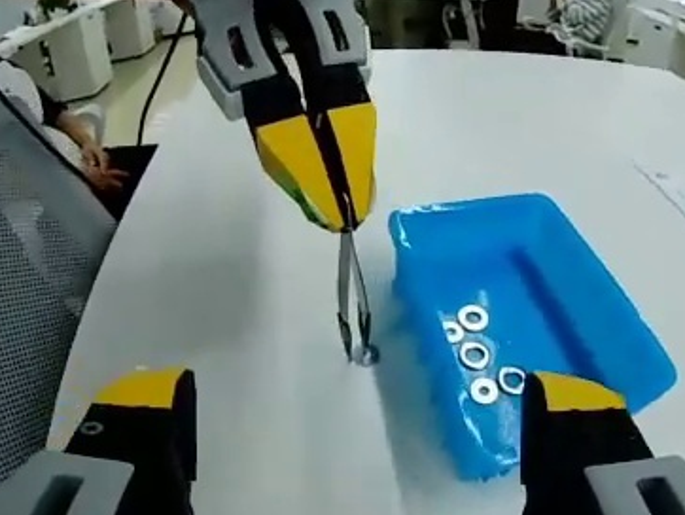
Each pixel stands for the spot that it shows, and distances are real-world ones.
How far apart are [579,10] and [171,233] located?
2.209 metres

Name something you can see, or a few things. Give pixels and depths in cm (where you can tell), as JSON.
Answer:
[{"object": "tweezers", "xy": [352, 284]}, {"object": "container", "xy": [587, 305], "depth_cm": 22.0}]

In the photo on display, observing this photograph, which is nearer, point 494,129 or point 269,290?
point 269,290

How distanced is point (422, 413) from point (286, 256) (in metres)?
0.154

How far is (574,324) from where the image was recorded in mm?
231

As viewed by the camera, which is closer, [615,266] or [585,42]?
[615,266]

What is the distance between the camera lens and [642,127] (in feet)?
1.520

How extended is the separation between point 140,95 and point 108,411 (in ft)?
10.104

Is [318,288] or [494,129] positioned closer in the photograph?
[318,288]

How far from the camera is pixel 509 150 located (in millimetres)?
411

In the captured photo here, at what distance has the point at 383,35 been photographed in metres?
2.779

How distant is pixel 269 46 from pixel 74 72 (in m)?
3.499

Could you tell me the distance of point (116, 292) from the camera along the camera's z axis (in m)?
0.272

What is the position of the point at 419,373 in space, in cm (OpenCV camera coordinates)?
(4.4, 7.0, 22.8)

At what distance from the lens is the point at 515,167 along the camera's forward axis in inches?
15.10

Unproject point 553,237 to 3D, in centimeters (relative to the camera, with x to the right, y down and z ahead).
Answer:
(14.7, -1.0, 25.2)

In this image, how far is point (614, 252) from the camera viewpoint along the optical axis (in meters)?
0.287

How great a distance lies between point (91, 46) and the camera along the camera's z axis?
8.083 feet
